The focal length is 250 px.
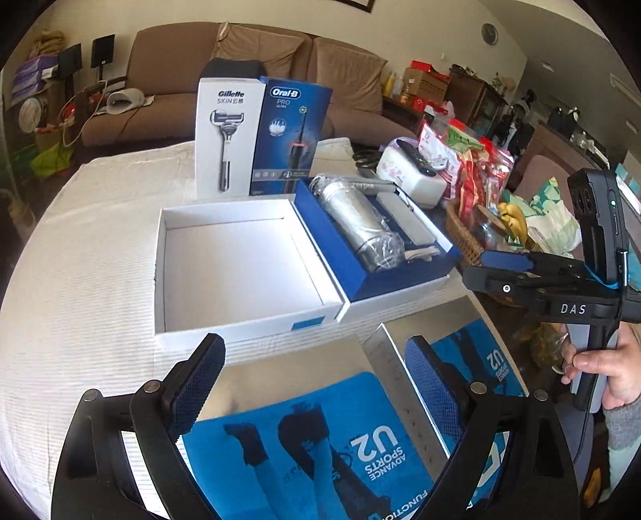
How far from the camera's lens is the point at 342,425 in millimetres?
159

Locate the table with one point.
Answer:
(80,256)

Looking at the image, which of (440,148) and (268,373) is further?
(440,148)

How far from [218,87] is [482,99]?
261.3 centimetres

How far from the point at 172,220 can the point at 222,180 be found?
0.387ft

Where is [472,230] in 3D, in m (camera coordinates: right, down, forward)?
(0.327, -0.073, 0.436)

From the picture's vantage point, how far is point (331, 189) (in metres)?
0.328

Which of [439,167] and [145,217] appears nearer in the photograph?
[145,217]

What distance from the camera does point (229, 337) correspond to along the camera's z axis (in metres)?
0.237

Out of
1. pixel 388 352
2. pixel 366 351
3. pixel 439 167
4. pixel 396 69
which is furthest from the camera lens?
pixel 396 69

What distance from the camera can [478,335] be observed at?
0.254 meters

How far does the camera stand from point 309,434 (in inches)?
5.90

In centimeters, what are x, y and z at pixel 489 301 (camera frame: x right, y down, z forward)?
(35.0, 7.2, 40.2)

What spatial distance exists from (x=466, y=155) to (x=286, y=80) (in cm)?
42.3

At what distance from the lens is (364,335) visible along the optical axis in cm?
29.2

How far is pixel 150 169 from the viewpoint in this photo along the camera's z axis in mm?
430

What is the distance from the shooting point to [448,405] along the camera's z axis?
0.217 feet

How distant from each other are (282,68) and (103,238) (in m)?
1.460
